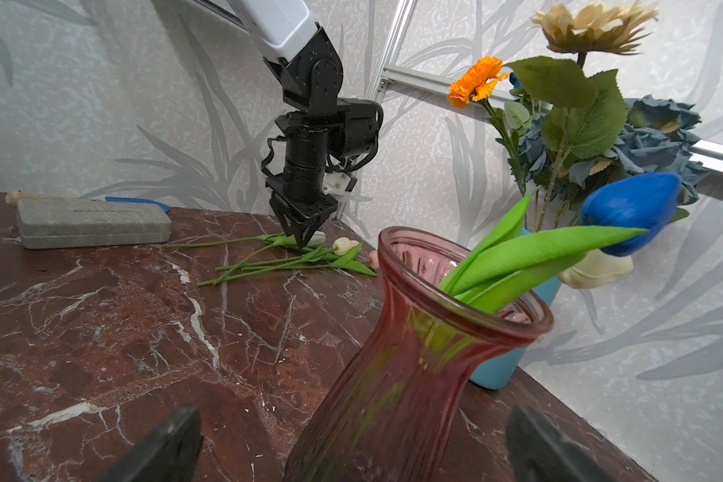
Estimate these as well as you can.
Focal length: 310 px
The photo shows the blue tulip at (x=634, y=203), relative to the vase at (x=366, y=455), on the right.
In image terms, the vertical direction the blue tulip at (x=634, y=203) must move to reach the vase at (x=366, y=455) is down.
